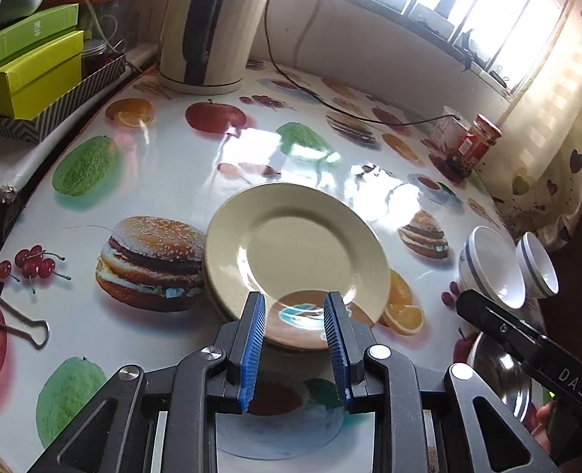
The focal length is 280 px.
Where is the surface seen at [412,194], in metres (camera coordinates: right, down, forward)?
(0.181, -0.062, 0.376)

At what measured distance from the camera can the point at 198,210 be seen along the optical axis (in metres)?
0.24

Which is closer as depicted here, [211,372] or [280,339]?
[211,372]

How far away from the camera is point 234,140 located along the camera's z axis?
0.31m

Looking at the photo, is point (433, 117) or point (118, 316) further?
point (433, 117)

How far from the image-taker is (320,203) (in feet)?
0.82

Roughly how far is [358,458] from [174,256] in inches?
8.52

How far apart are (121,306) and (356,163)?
33.2 cm

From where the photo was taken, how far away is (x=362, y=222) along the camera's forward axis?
25.0cm

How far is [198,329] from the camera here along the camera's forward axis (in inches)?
7.15

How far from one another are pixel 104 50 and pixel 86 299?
40.6 centimetres

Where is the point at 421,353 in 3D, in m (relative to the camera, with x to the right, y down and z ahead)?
(0.124, 0.112, 0.224)

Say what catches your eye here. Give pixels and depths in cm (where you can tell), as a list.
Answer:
- striped tray (42, 126)
- white electric kettle (213, 20)
- binder clip (26, 328)
- red-lidded jar (475, 145): 43.3 cm

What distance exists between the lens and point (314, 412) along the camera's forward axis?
170 millimetres

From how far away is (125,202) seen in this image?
0.712 feet

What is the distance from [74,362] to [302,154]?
0.33 metres

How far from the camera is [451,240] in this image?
343 millimetres

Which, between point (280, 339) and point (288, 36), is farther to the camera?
point (288, 36)
